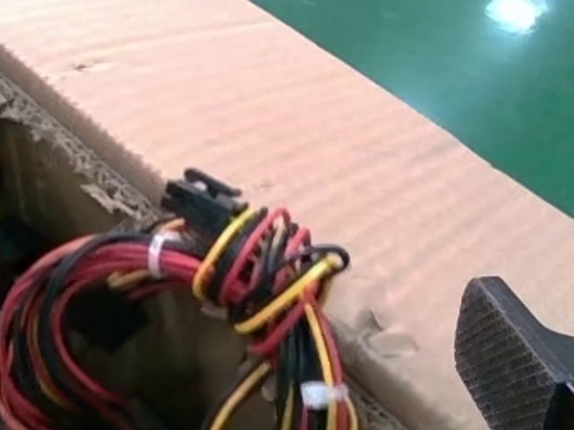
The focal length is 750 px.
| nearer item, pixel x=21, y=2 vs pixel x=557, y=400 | pixel x=557, y=400 |
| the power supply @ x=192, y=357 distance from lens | 23 cm |
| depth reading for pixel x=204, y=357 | 22 cm |
